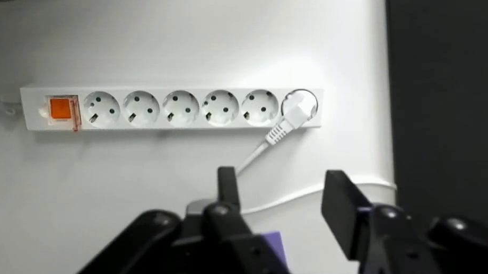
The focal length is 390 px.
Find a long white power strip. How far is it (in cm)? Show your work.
Position in the image: (62, 108)
Edge pixels: (23, 107), (281, 107)
Apparent size = 281 − 23 = 258 px
True size ≈ 28.2 cm
Depth = focal length × true size / apparent size = 390 × 28.2 / 258 = 42.6 cm
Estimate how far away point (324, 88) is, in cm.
46.1
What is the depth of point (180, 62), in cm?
44.5
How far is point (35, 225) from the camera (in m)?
0.51
